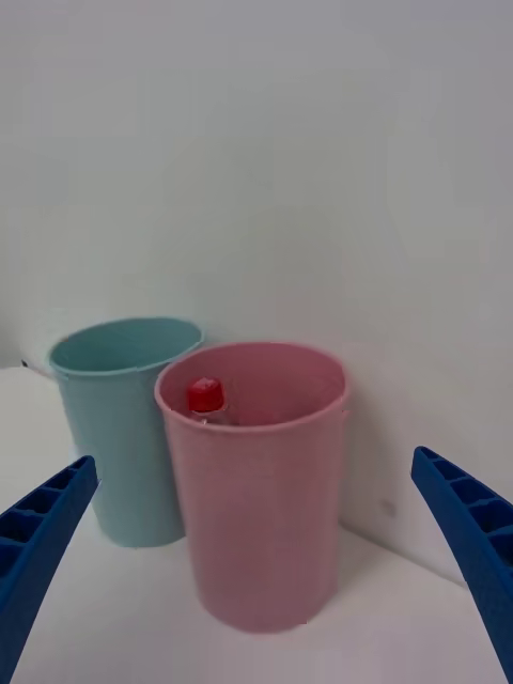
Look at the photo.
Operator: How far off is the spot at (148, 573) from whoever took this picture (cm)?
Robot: 43.3 centimetres
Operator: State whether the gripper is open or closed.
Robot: The gripper is open.
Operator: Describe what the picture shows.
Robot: A pink bin with a red-capped bottle inside stands beside a light teal bin on a white surface against a pale wall, with blue gripper fingers at either side.
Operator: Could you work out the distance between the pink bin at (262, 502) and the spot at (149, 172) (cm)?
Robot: 40.1 centimetres
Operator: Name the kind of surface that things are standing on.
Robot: A plain white surface
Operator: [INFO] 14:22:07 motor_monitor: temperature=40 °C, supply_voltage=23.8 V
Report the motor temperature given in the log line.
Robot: The motor temperature is 40 °C.
